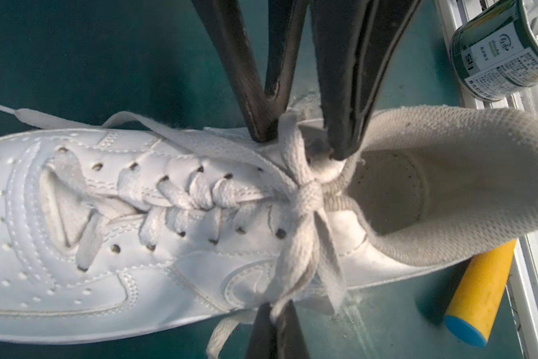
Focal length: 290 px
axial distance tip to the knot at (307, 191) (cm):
1.4
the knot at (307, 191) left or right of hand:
right
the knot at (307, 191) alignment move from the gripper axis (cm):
right 1.1 and up 3.4
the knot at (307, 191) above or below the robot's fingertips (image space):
above
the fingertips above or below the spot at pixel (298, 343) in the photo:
above
